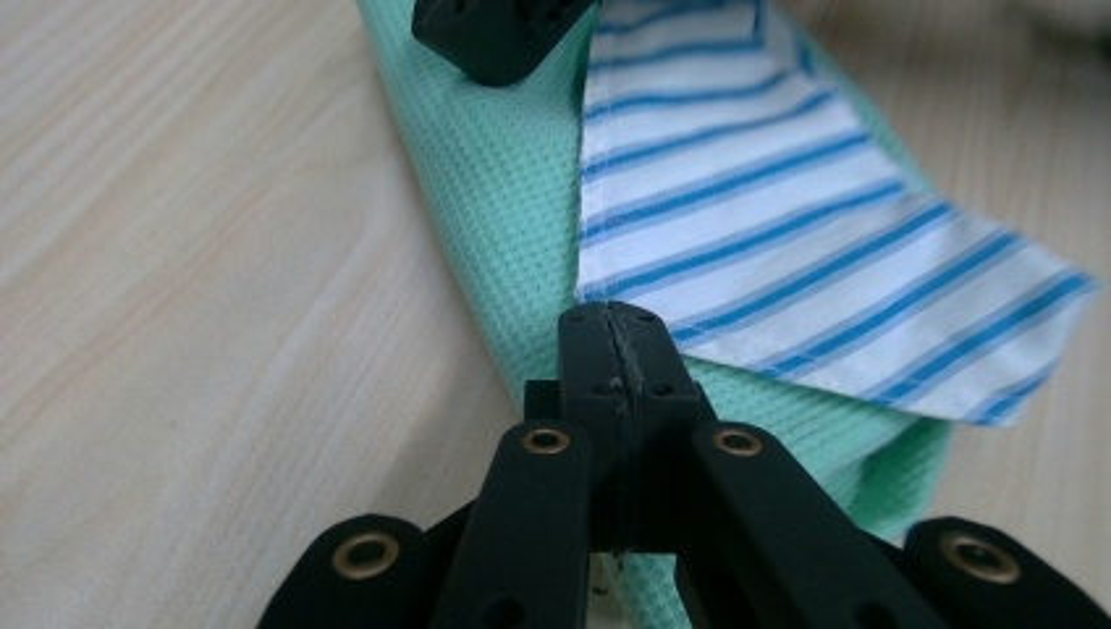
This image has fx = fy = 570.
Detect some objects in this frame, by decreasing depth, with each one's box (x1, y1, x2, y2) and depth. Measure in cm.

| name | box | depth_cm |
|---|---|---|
| blue striped white cloth | [576, 0, 1095, 425] | 14.8 |
| green towel | [359, 0, 951, 626] | 13.1 |

